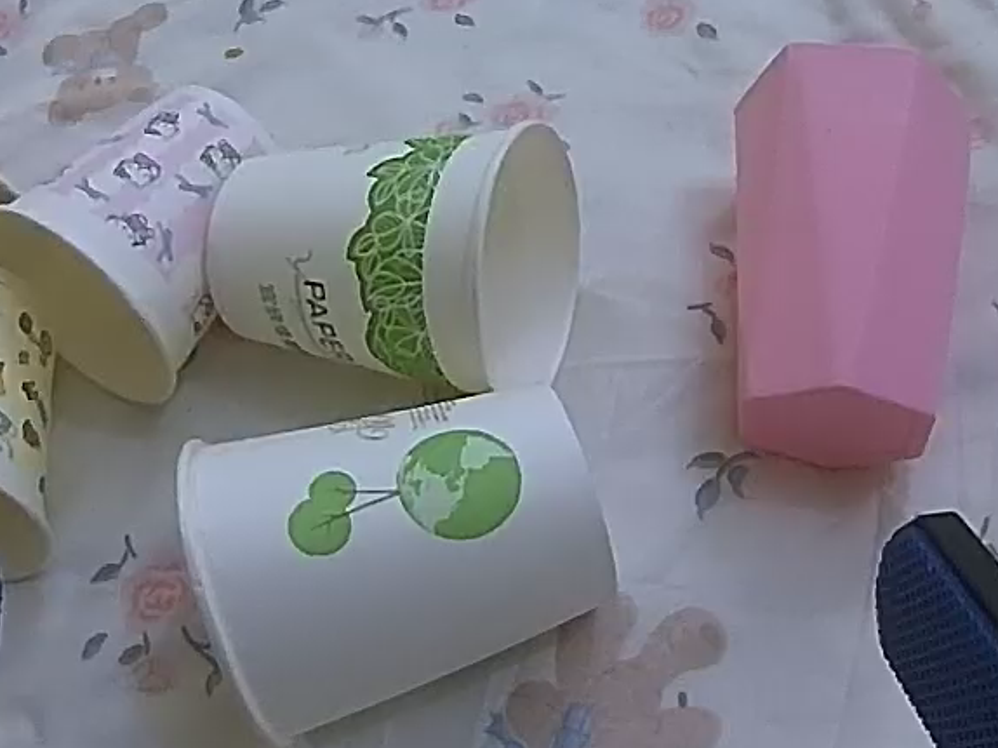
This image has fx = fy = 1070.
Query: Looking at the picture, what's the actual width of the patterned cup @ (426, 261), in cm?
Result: roughly 5.6 centimetres
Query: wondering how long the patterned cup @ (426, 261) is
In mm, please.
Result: around 96 millimetres
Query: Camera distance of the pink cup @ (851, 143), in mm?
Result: The camera is 243 millimetres from the pink cup @ (851, 143).
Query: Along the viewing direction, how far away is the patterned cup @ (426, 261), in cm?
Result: Estimated at 23.6 centimetres.
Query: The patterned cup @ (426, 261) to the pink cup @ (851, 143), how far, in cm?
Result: I'd say 10.6 centimetres.
